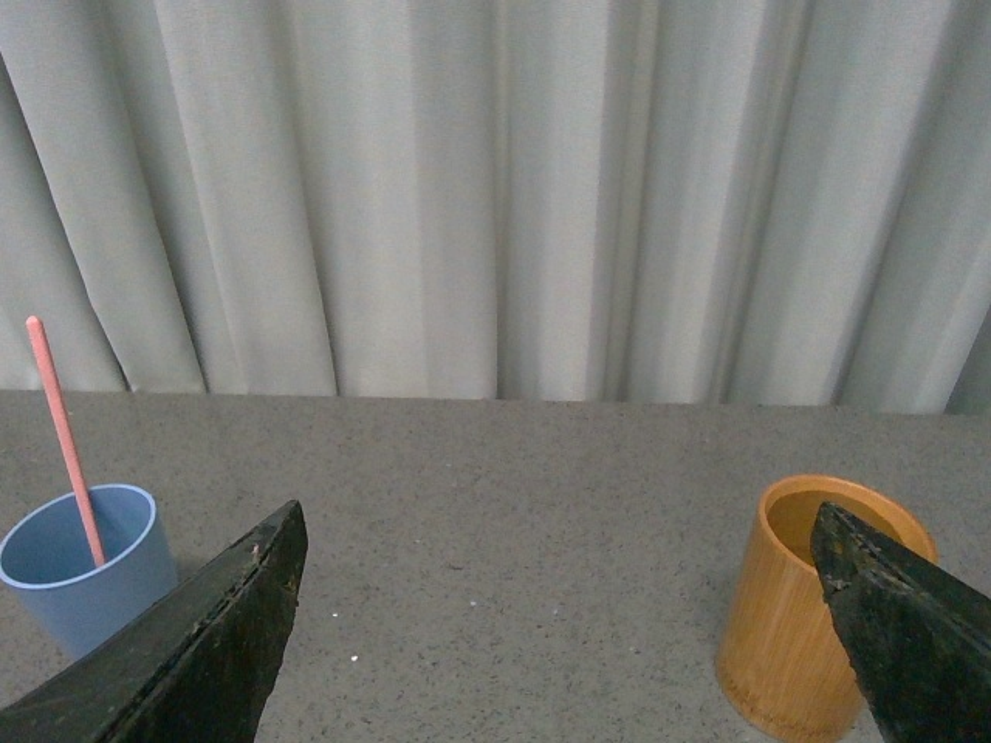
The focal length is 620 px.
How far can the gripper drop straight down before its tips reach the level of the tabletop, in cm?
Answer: 27.9 centimetres
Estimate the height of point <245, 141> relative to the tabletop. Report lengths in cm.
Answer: 25.8 centimetres
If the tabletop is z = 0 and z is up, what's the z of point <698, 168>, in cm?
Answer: 23.3 centimetres
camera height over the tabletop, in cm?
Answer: 35.0 centimetres
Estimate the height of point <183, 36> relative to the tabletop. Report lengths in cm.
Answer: 33.5 centimetres
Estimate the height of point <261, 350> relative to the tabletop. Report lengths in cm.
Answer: 5.6 centimetres
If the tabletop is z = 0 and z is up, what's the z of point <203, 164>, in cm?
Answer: 24.0 centimetres
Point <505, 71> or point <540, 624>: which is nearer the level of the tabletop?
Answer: point <540, 624>
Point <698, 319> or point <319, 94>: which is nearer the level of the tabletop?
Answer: point <698, 319>
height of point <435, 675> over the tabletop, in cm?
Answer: 0.0 centimetres
